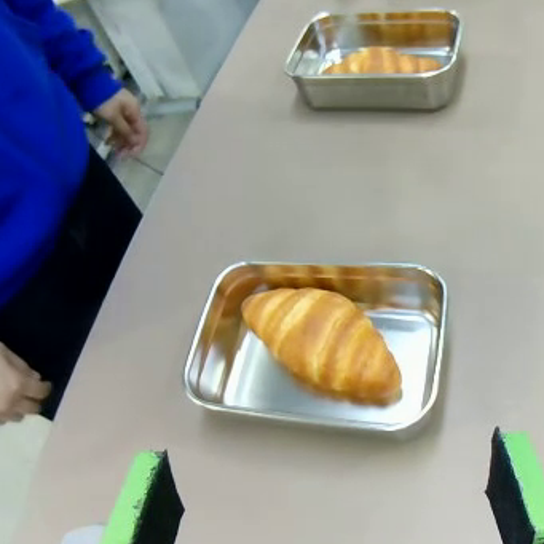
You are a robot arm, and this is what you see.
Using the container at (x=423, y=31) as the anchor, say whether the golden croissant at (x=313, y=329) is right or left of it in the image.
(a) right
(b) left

(b) left

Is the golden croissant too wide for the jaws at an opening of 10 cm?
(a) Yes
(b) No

(b) No

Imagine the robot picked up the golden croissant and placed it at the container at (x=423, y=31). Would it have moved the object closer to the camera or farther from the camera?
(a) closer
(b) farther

(b) farther

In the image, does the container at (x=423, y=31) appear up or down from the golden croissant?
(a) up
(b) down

(a) up

